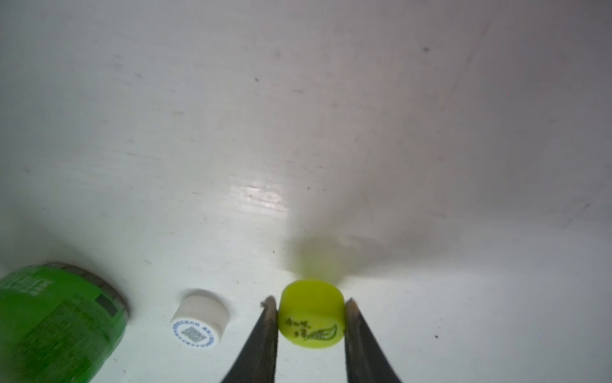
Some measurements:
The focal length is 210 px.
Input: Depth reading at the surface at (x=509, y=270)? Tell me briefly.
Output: The camera is 9.5 cm from the surface at (x=509, y=270).
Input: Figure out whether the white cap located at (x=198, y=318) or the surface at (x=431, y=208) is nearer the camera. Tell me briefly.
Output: It looks like the surface at (x=431, y=208) is nearer.
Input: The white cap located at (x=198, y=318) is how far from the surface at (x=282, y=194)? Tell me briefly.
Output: Around 8.4 cm.
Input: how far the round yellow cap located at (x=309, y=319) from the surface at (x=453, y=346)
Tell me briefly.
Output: Around 9.6 cm.
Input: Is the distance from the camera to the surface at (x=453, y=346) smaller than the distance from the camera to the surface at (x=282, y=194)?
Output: Nope
